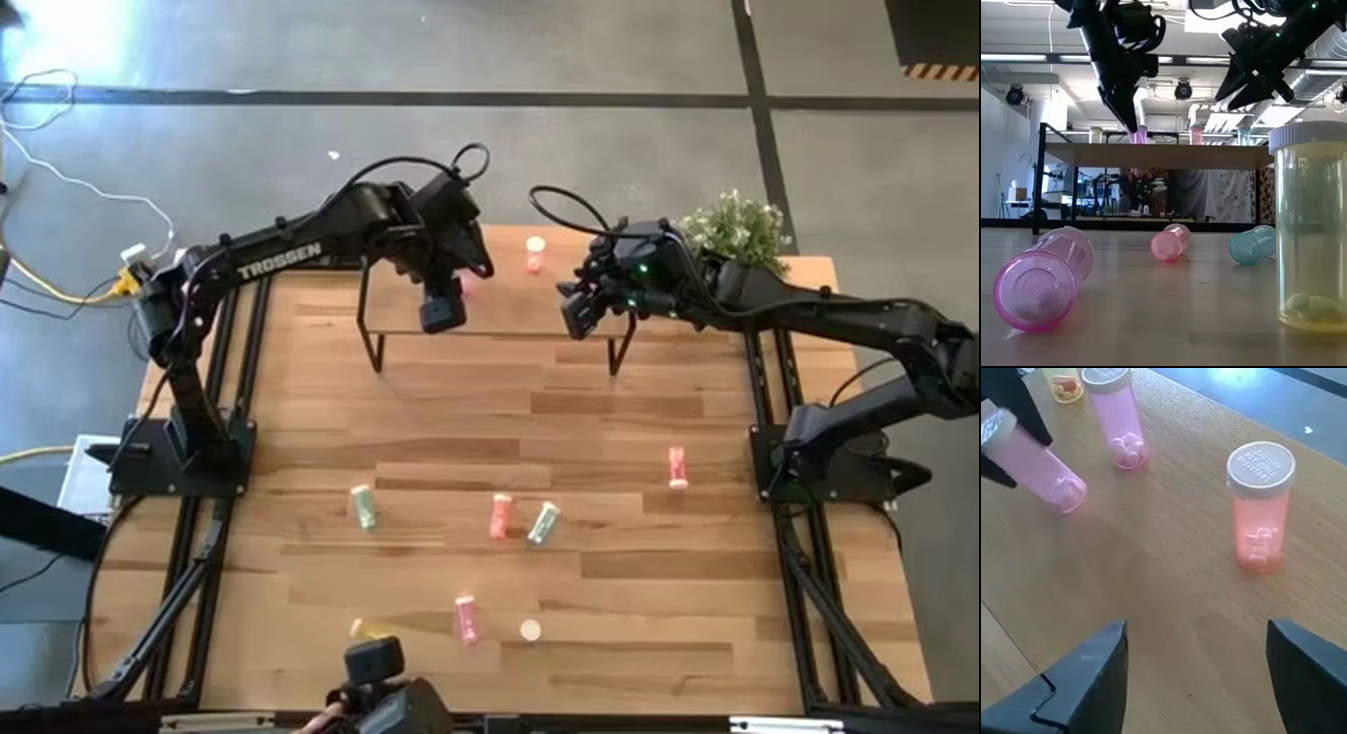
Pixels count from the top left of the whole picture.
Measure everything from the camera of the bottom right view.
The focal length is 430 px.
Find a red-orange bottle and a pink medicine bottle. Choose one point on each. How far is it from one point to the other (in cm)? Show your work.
Red-orange bottle: pixel (1259, 508), depth: about 17.3 cm
Pink medicine bottle: pixel (1030, 465), depth: about 22.6 cm
Gap in the image plane: about 11.3 cm
Depth gap = 22.6 - 17.3 = 5.3 cm
Straight-line distance = sqrt(gap in the image plane^2 + depth gap^2) = sqrt(11.3^2 + 5.3^2) = 12.5 cm
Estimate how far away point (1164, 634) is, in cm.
20.2
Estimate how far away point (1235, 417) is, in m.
0.280
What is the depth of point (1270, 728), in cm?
17.1
